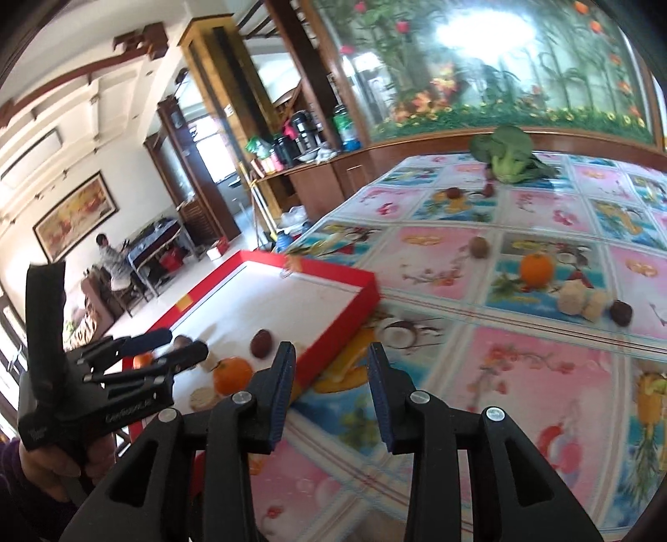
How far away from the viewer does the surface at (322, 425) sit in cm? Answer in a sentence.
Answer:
The camera is separated from the surface at (322, 425) by 15.7 centimetres.
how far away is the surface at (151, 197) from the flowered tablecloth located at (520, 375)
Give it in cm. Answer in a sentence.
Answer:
Taking depth into account, the flowered tablecloth located at (520, 375) and the surface at (151, 197) are 522.2 centimetres apart.
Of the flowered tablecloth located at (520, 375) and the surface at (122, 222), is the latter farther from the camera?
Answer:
Yes.
